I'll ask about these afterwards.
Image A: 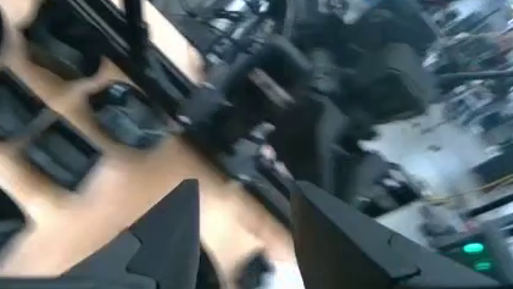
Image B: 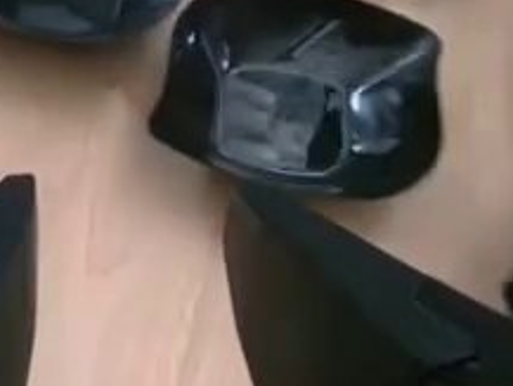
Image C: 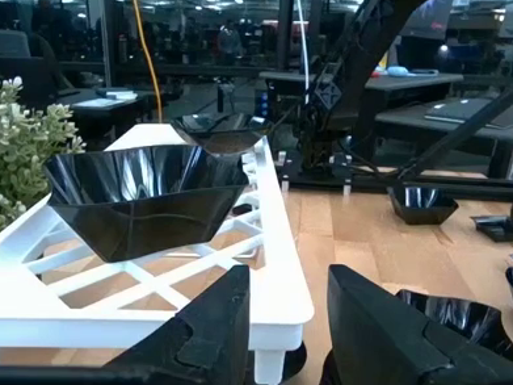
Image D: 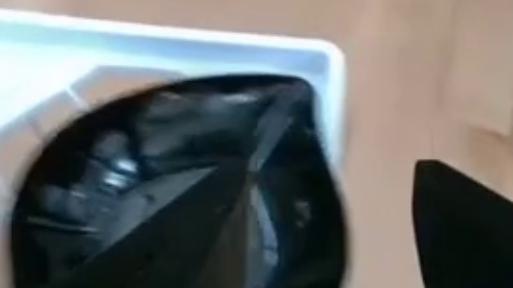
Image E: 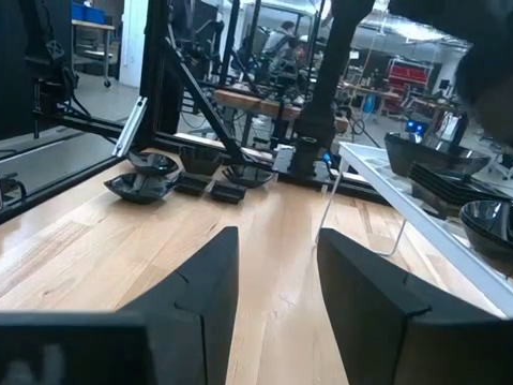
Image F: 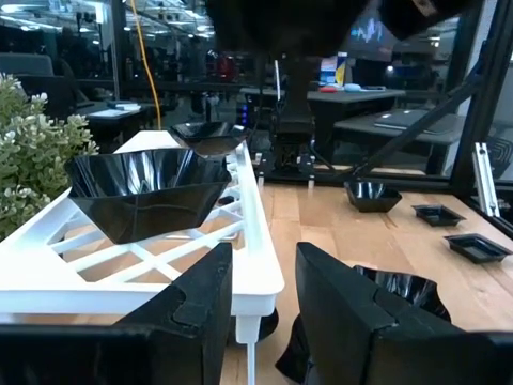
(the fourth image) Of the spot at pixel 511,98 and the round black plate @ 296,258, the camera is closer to the round black plate @ 296,258.
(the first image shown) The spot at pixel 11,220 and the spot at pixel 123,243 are 25.5cm apart.
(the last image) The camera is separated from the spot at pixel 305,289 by 9.4cm.
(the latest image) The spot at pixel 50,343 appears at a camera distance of 3.3cm.
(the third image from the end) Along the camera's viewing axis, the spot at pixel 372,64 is 39.1cm out.
